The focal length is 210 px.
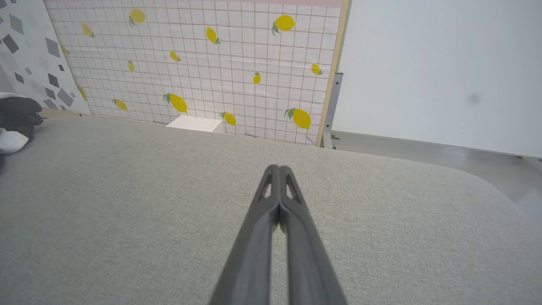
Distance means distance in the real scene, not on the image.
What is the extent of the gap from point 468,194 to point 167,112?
1137 mm

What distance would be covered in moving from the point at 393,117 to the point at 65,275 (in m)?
1.202

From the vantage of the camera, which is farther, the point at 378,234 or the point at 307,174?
the point at 307,174

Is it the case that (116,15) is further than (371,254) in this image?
Yes

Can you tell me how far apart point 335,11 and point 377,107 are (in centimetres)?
51.9

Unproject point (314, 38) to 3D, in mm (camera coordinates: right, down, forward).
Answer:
(158, -407, 738)

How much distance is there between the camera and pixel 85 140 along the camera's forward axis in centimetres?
40.1

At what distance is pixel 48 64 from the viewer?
3.297 ft

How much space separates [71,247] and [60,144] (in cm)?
27.8

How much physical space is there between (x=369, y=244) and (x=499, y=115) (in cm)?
119.3

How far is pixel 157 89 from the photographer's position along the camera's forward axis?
976mm

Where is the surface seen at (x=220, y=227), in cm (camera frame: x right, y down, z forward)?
(-5.9, 9.0, 24.9)

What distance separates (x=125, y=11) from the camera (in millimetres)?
809

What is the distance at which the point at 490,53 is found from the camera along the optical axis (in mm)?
803

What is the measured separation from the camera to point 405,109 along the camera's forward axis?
997mm

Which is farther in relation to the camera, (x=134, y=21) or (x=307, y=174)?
(x=134, y=21)

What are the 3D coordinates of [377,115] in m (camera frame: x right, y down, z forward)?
(0.535, -0.186, 1.037)

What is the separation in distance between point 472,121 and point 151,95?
155.3 centimetres

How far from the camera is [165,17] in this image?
31.28 inches

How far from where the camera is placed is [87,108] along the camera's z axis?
3.689 ft

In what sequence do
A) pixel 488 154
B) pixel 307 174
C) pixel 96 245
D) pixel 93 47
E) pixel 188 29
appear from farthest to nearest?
1. pixel 488 154
2. pixel 93 47
3. pixel 188 29
4. pixel 307 174
5. pixel 96 245

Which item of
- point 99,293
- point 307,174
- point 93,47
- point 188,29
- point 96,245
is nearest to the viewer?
point 99,293

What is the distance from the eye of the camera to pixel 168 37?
0.833m
